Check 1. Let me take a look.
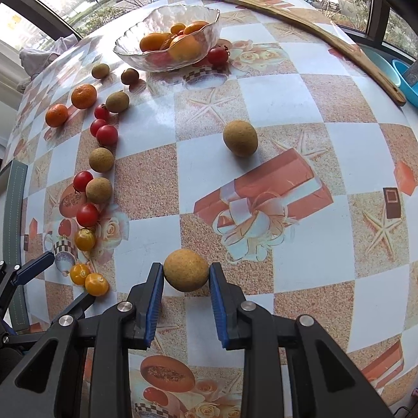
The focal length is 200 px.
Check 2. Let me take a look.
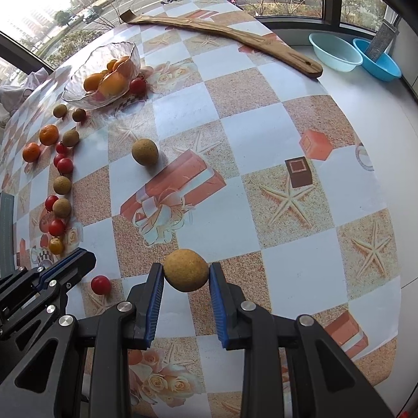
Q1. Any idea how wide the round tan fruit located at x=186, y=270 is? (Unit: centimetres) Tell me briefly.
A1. The round tan fruit located at x=186, y=270 measures 2.5 centimetres across.

